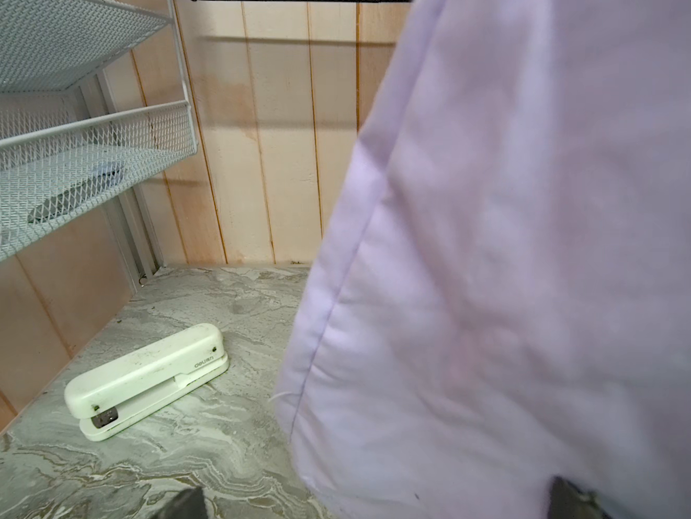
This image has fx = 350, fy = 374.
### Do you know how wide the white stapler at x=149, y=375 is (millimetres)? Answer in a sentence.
To fit around the white stapler at x=149, y=375, the fingers should spread 45 millimetres.

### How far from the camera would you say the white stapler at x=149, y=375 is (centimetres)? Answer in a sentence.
From where the picture was taken, the white stapler at x=149, y=375 is about 25.8 centimetres away.

